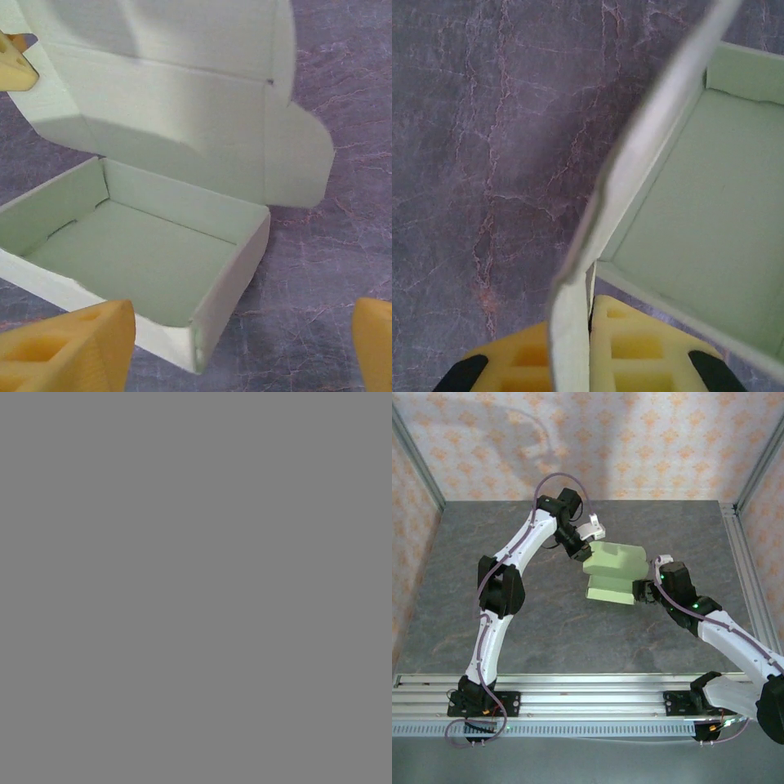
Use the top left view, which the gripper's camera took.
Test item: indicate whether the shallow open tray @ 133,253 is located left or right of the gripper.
The answer is left.
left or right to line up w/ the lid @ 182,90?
Left!
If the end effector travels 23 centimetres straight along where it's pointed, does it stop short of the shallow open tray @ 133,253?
no
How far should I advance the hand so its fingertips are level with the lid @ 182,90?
About 4.0 inches.
